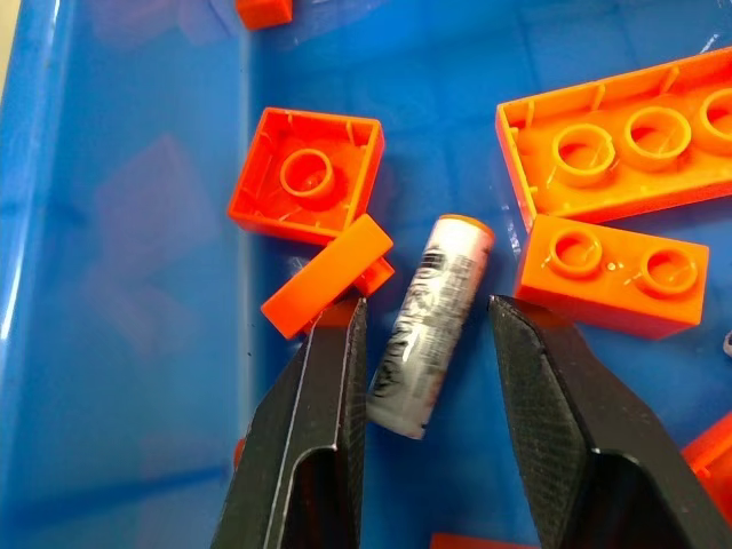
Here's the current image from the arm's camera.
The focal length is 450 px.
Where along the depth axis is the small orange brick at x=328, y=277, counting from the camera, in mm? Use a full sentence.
In camera coordinates, the small orange brick at x=328, y=277 has a depth of 99 mm.
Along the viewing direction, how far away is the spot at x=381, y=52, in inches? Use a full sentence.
The range from the camera to the spot at x=381, y=52 is 5.3 in.
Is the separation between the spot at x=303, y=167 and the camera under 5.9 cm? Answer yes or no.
No.
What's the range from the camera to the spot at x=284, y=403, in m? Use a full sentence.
The spot at x=284, y=403 has a depth from the camera of 0.066 m.
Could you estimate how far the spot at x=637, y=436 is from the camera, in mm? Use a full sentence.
The spot at x=637, y=436 sits 58 mm from the camera.
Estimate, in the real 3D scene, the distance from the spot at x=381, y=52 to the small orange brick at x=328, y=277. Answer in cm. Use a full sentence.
The estimated distance from the small orange brick at x=328, y=277 to the spot at x=381, y=52 is 7.8 cm.
